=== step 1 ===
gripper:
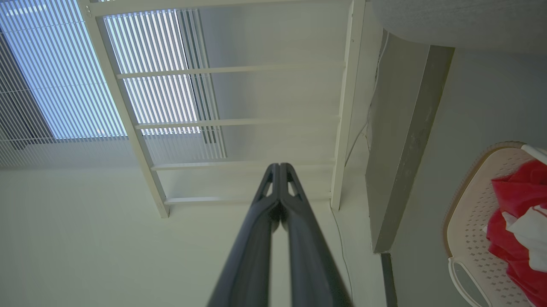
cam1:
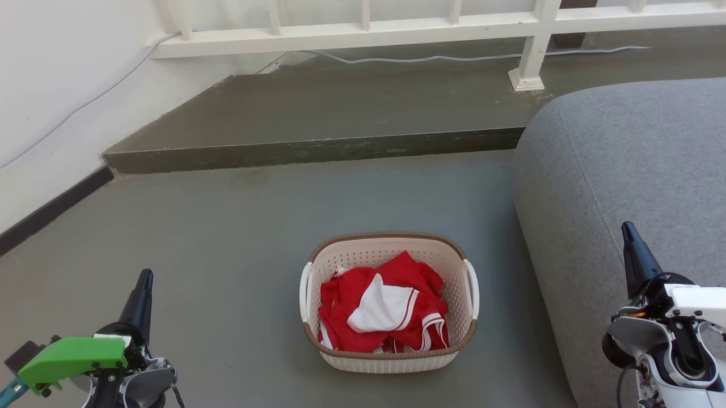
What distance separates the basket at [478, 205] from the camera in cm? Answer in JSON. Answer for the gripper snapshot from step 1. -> {"estimate_cm": 40.7}
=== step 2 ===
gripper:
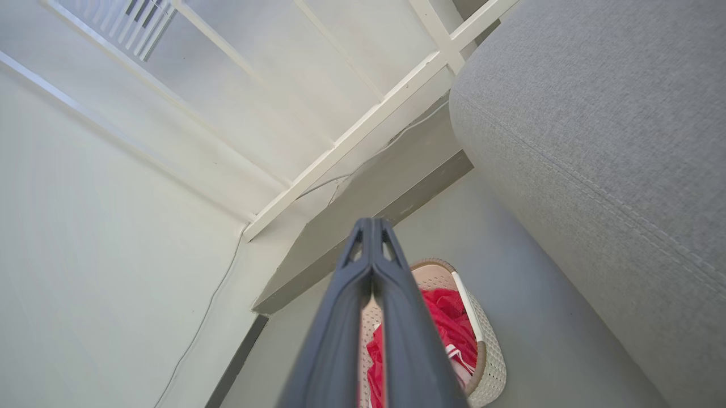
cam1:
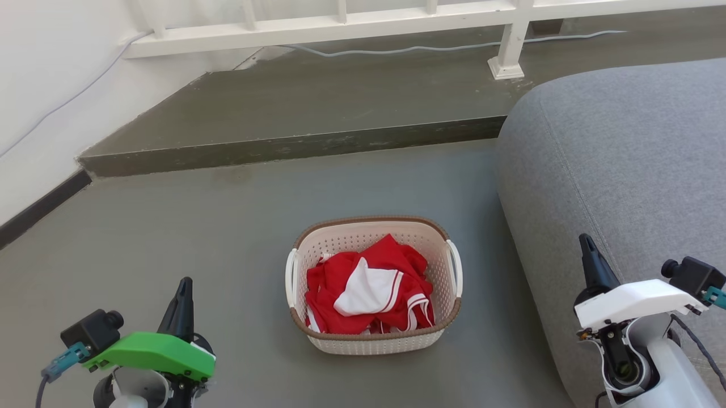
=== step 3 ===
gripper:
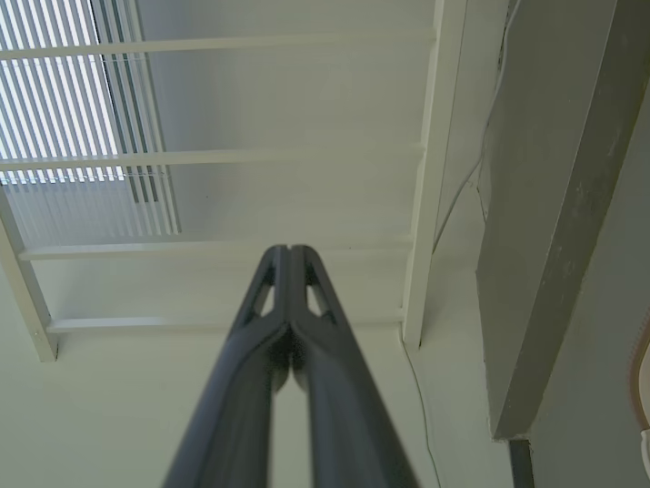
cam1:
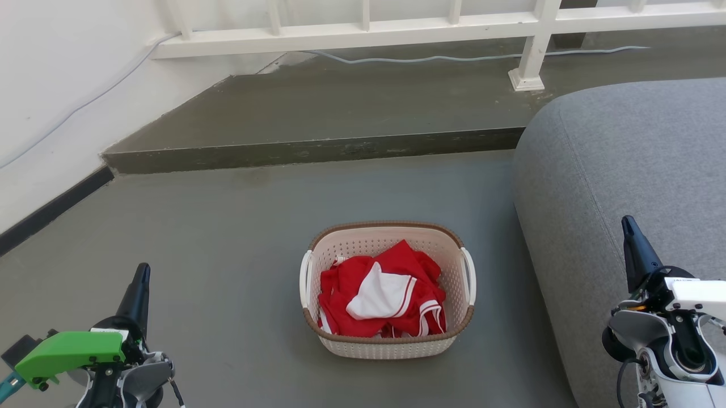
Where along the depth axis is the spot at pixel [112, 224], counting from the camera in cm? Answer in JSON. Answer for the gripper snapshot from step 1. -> {"estimate_cm": 106.5}
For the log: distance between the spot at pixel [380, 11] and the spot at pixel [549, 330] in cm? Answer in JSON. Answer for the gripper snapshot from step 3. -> {"estimate_cm": 70.3}
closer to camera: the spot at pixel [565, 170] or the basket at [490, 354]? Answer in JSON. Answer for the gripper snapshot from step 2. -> {"estimate": "spot at pixel [565, 170]"}
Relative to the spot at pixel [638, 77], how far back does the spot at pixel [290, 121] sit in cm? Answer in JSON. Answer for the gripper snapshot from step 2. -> {"estimate_cm": 83.1}
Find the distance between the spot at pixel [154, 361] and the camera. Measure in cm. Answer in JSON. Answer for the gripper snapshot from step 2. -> {"estimate_cm": 81.8}
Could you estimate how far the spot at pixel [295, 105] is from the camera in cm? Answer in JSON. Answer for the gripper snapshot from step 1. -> {"estimate_cm": 103.8}
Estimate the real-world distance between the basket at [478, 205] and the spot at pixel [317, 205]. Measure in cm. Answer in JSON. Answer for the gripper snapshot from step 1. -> {"estimate_cm": 66.7}
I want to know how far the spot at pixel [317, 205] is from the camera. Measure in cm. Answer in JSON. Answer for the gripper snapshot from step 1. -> {"estimate_cm": 102.6}
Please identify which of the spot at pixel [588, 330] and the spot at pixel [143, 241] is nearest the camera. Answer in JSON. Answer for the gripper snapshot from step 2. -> {"estimate": "spot at pixel [588, 330]"}
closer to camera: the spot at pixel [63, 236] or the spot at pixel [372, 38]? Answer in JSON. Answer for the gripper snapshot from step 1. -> {"estimate": "spot at pixel [372, 38]"}
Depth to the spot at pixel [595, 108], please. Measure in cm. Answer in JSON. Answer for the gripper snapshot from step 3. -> {"estimate_cm": 65.7}
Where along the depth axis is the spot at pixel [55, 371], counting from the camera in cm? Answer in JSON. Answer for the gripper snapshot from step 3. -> {"estimate_cm": 100.8}
